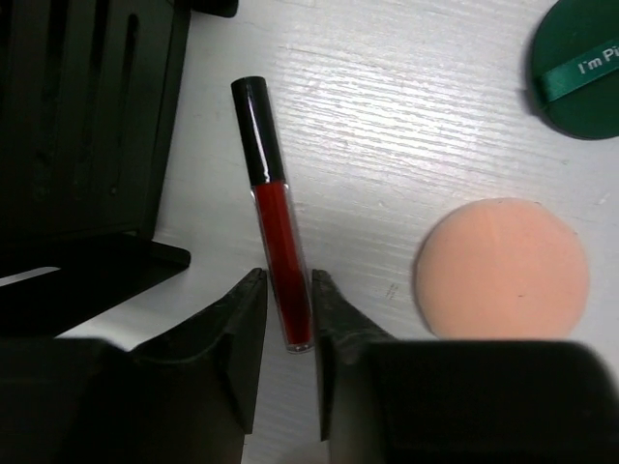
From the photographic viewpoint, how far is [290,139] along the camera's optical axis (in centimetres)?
14.6

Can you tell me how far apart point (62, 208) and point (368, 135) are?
10.2 centimetres

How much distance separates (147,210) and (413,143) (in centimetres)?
10.4

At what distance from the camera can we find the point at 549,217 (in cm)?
13.5

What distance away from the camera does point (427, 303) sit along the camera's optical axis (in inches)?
5.59

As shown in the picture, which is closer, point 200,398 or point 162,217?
point 200,398

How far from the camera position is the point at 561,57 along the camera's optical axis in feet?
0.410

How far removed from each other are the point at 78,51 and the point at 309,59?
0.263 ft

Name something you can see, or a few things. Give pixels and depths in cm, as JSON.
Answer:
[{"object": "black-and-red stick", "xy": [269, 193], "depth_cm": 14.1}, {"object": "peach disc", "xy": [503, 269], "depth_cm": 13.7}, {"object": "dark green disc", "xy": [578, 72], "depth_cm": 12.3}, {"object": "black organizer", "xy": [77, 115], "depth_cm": 9.2}]

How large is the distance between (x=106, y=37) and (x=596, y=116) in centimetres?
15.5

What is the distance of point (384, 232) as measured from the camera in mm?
146

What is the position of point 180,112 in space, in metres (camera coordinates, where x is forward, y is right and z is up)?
(0.149, -0.048, 0.049)

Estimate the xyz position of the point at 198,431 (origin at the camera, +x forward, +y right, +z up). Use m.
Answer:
(0.066, -0.018, -0.034)

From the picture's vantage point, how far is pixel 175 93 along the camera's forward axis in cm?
14.5

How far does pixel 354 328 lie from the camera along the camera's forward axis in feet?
0.288

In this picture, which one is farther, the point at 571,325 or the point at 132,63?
the point at 571,325

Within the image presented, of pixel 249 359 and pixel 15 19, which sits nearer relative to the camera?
pixel 15 19

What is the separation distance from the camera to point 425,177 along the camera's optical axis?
0.465 ft
